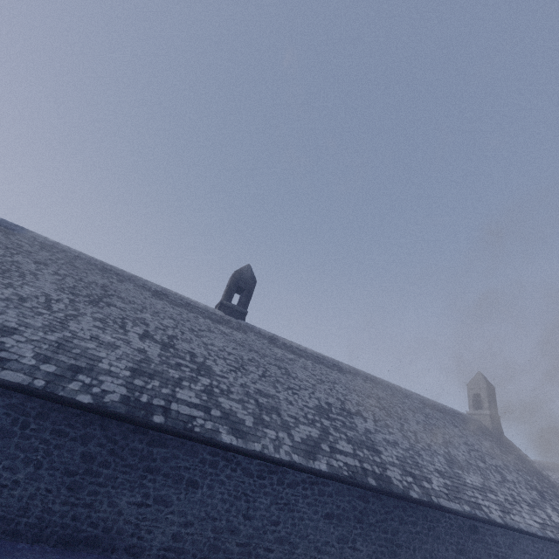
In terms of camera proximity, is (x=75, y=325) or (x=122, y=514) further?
(x=75, y=325)

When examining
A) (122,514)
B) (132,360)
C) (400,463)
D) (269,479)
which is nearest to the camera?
(122,514)

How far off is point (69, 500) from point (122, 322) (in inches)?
233

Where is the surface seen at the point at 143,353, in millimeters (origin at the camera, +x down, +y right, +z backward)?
(2715, -4996, -10281)

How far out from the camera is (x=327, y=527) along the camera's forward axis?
9055 millimetres

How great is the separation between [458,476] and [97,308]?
18.2 meters

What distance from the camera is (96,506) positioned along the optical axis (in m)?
6.95

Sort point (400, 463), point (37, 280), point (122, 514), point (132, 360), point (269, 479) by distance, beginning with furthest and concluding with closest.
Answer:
point (400, 463) → point (37, 280) → point (132, 360) → point (269, 479) → point (122, 514)

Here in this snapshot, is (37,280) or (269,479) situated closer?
(269,479)

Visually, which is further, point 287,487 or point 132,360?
point 132,360

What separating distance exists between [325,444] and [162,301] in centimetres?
1032

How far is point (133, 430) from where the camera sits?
25.7 feet

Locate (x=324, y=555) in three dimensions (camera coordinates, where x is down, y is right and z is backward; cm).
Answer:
(862, 140, -871)

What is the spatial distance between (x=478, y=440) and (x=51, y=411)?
927 inches

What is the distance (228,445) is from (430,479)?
9608 millimetres

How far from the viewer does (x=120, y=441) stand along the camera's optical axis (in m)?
7.60

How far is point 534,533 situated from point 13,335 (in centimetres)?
2177

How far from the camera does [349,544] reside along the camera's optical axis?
915 cm

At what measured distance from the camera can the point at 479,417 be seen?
75.0 feet

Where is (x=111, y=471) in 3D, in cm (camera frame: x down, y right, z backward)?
(501, -440, -731)

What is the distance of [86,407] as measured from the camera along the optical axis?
742 centimetres

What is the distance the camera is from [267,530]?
8.31 metres

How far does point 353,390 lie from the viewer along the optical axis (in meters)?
16.5
